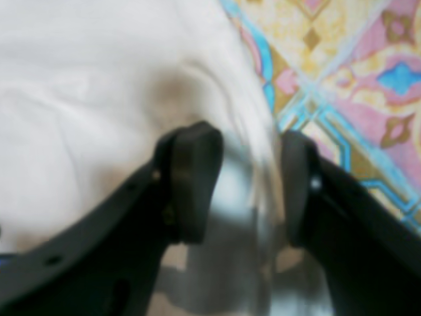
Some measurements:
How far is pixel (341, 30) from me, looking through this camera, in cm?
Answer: 12.4 cm
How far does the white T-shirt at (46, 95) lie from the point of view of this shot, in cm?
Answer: 13.2 cm
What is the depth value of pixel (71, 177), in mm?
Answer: 129 mm
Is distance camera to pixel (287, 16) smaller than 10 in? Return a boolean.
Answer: true
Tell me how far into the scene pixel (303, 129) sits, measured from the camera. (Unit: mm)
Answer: 128 mm
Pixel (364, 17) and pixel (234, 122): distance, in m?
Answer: 0.080 m
